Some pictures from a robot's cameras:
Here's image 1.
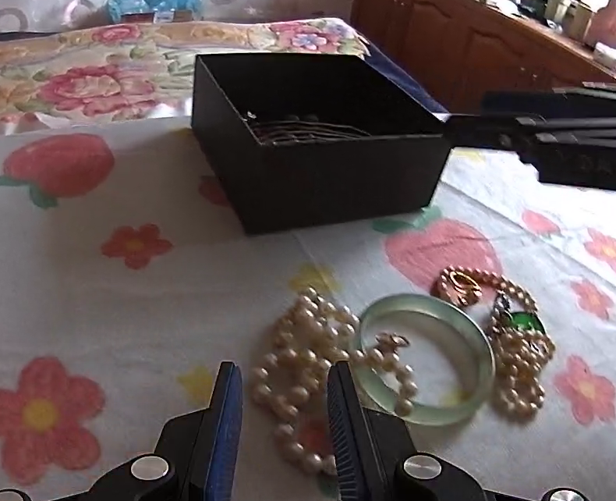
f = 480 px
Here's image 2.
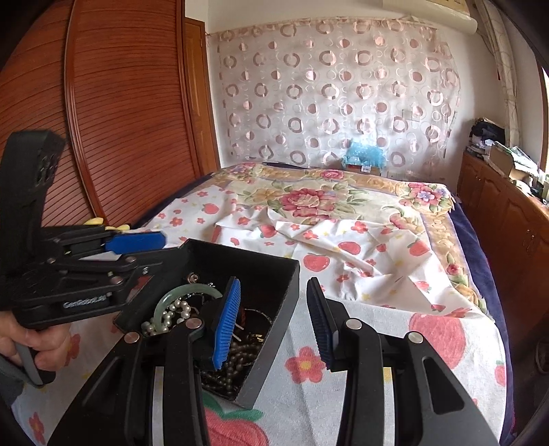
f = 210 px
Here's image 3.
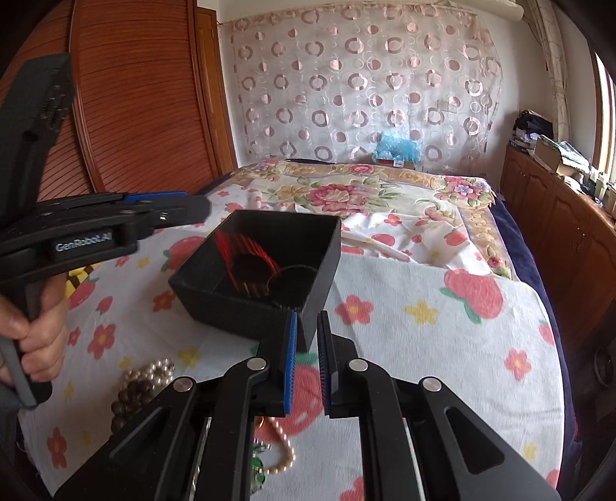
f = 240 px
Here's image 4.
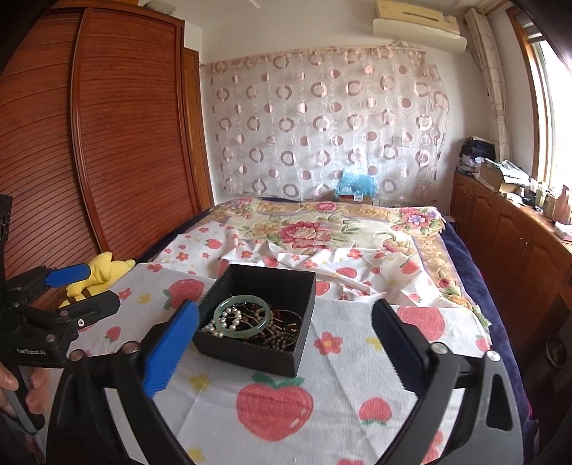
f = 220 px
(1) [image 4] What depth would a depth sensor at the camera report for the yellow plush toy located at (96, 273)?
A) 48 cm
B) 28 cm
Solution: A)
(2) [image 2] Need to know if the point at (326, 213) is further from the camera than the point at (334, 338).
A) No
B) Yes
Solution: B)
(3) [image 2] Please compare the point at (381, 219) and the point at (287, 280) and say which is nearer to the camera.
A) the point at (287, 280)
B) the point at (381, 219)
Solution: A)
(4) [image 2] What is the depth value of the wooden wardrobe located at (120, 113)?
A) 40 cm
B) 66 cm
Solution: B)
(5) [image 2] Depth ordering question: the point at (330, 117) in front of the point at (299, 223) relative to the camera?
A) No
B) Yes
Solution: A)
